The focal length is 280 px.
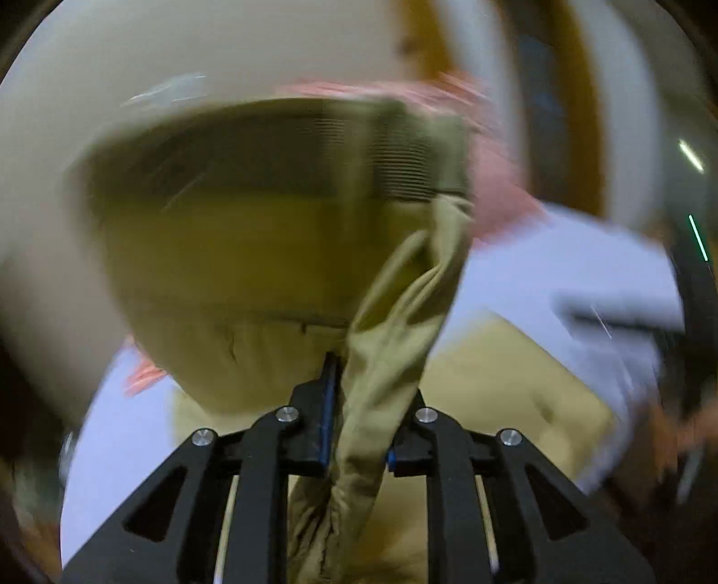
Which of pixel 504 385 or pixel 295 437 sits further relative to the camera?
pixel 504 385

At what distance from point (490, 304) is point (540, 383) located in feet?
0.482

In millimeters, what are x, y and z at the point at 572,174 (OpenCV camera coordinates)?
(1420, -791, 1323)

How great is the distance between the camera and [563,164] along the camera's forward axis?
1273 mm

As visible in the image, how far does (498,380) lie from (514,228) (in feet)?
1.387

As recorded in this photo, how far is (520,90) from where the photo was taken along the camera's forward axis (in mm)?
1004

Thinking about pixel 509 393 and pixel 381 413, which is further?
pixel 509 393

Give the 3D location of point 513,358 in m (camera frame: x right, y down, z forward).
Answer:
(0.166, 0.071, 0.259)

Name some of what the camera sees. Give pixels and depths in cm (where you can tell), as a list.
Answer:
- bed (540, 270): 38.7 cm
- pants (386, 343)

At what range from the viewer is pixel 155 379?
13.99 inches

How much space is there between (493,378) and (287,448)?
0.243m

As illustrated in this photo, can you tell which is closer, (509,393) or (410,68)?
(509,393)

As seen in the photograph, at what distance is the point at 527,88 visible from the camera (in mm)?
1031

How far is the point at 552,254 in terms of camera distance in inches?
16.60

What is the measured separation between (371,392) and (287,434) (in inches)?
1.07

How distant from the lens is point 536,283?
1.182 ft

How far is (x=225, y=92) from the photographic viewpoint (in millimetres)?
417

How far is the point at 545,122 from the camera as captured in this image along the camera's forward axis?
1110mm
